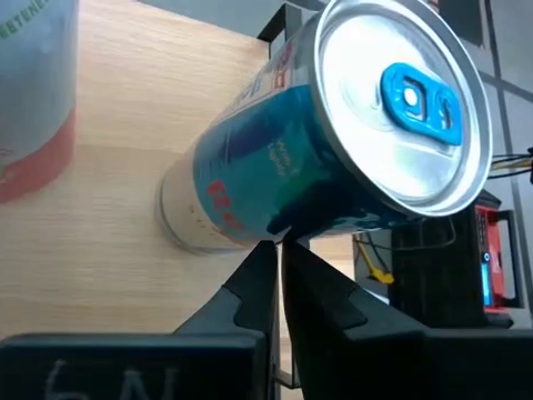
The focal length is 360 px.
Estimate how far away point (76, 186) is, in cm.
16.6
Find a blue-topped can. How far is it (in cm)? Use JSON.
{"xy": [345, 150], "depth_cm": 7.2}
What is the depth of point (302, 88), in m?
0.076
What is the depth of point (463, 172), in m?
0.094
